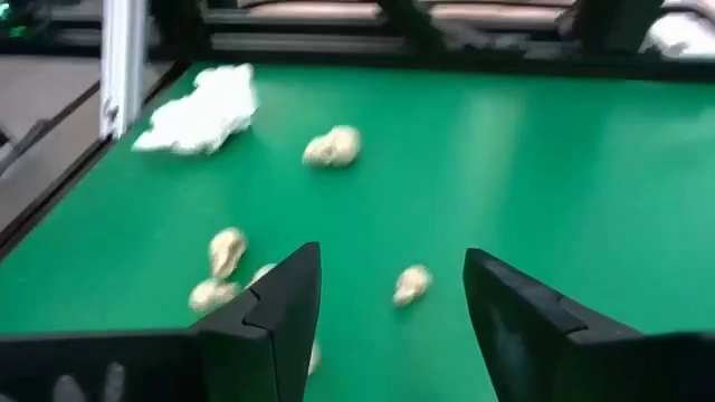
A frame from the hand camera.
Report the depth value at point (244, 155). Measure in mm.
247 mm
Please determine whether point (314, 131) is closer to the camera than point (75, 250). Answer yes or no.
no
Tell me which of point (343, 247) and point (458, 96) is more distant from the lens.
point (458, 96)
